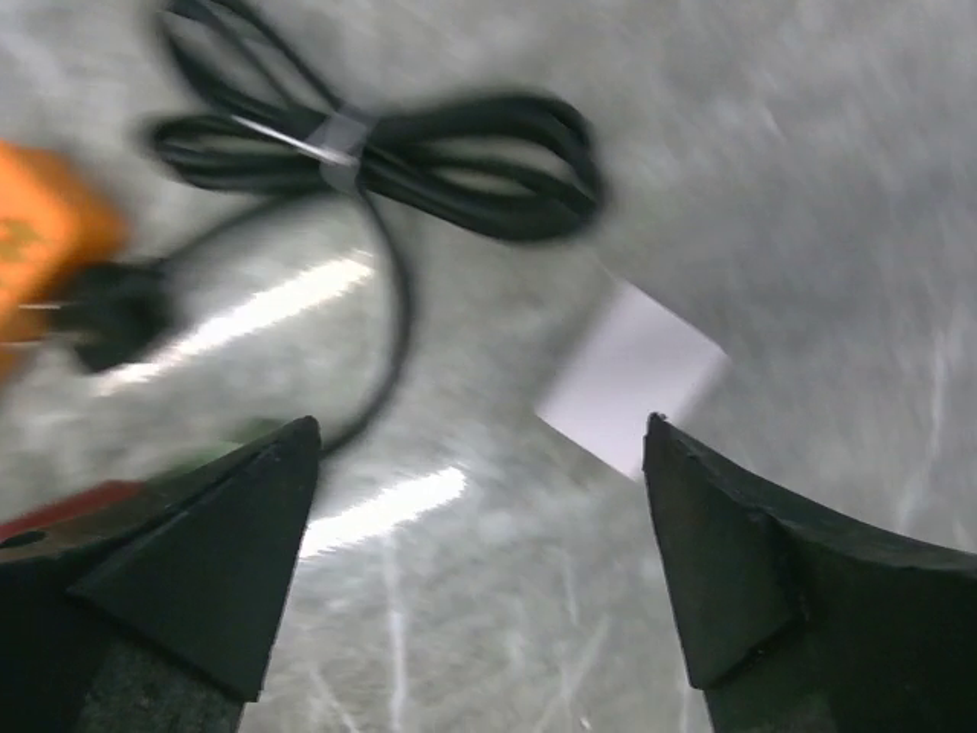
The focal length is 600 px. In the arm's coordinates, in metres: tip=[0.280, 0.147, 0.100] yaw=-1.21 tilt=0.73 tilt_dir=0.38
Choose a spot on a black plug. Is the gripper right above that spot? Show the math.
Black plug: pixel (113, 313)
Spot straight below the gripper: (493, 376)
Gap right in the picture ≈ -0.136 m
Gap up in the picture ≈ 0.027 m
Picture right, in the arm's axes = (cos(yaw), sin(yaw)) = (cos(-1.21), sin(-1.21)) = (0.353, -0.936)
Picture up, in the arm's axes = (-sin(yaw), cos(yaw)) = (0.936, 0.353)
Move = gap right × picture right + gap up × picture up = -0.136 × (0.353, -0.936) + 0.027 × (0.936, 0.353) = (-0.023, 0.137) m
New position = tip + move = (0.280, 0.147) + (-0.023, 0.137) = (0.257, 0.284) m
Distance to move = √((-0.023)² + 0.137²) = 0.139 m
Lined up (within 0.02 m)? 0.139 ≥ 0.02, so no
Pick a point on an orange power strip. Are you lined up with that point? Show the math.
Orange power strip: pixel (58, 225)
Spot straight below the gripper: (493, 376)
Gap right in the picture ≈ -0.148 m
Gap up in the picture ≈ 0.058 m
Picture right, in the arm's axes = (cos(yaw), sin(yaw)) = (cos(-1.21), sin(-1.21)) = (0.353, -0.936)
Picture up, in the arm's axes = (-sin(yaw), cos(yaw)) = (0.936, 0.353)
Move = gap right × picture right + gap up × picture up = -0.148 × (0.353, -0.936) + 0.058 × (0.936, 0.353) = (0.002, 0.159) m
New position = tip + move = (0.280, 0.147) + (0.002, 0.159) = (0.282, 0.306) m
Distance to move = √(0.002² + 0.159²) = 0.159 m
Lined up (within 0.02 m)? 0.159 ≥ 0.02, so no
